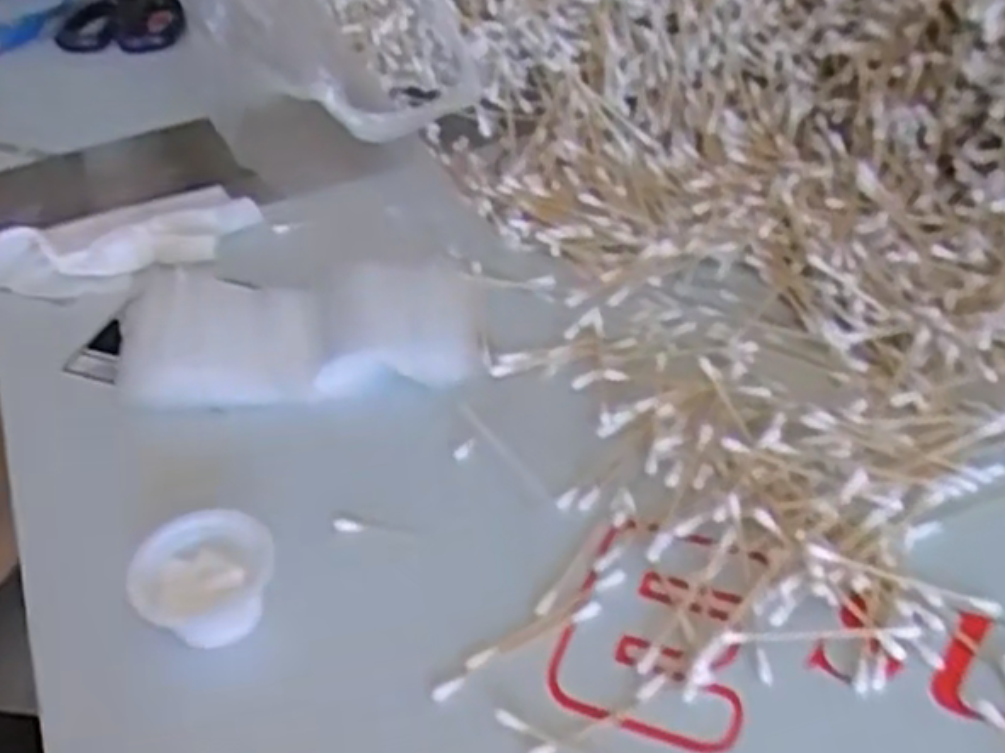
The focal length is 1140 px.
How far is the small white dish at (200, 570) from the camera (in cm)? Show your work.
Edge pixels: (126, 575), (272, 575)
Real size ≈ 5.7 cm
Size in the image = 272 - 126 = 146 px
Distance = focal length * real size / size in the image = 1140 * 5.7 / 146 = 44.5 cm
